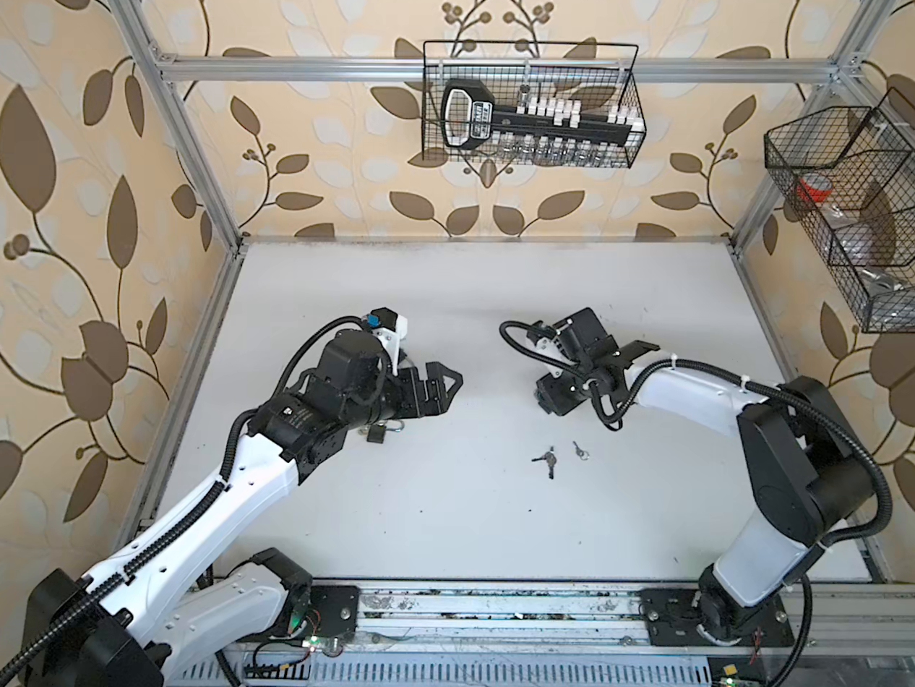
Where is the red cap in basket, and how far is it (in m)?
(814, 187), 0.893 m
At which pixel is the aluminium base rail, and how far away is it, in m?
(456, 617), 0.760 m
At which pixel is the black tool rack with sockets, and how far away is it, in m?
(538, 129), 0.867 m
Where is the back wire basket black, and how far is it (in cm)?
(486, 104), 84.0 cm
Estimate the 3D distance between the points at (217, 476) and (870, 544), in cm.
99.3
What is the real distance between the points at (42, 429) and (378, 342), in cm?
49.4
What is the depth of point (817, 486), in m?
0.47
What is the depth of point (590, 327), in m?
0.76
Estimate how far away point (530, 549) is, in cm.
84.0
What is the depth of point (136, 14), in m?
0.87
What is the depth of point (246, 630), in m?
0.60
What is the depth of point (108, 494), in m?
0.84
